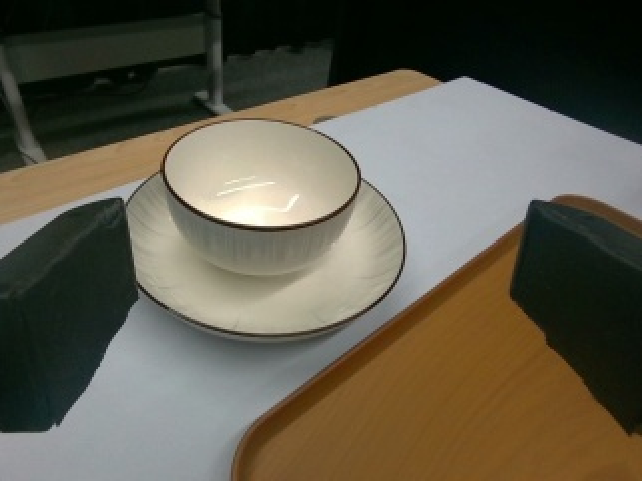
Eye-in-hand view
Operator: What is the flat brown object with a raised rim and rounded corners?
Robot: A tray
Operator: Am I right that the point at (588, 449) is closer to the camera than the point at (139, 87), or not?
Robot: yes
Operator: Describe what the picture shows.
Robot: A cream bowl with a dark rim sits on a matching plate on a white-covered table, next to a brown tray, with two dark gripper fingers at the sides.
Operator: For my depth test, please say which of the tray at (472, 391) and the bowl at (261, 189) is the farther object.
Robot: the bowl
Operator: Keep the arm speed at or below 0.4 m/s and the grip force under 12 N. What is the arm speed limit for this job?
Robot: The arm speed limit is 0.4 m/s.
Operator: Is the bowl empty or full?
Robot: Empty
